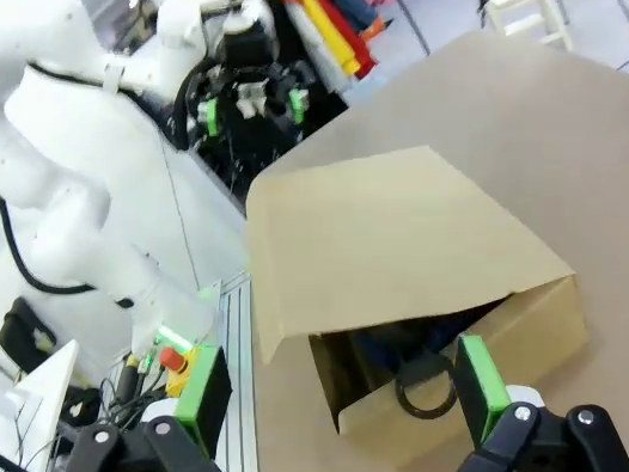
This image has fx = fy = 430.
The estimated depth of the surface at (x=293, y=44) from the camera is 68 inches.
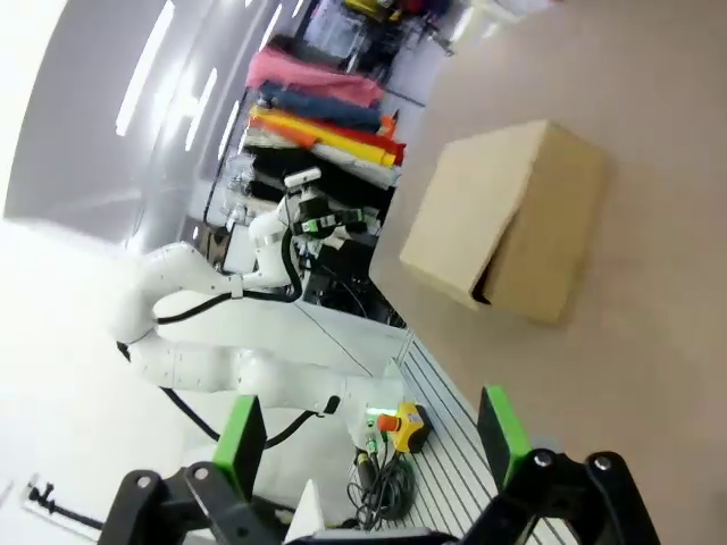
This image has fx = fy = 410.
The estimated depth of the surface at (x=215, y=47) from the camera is 168 inches.
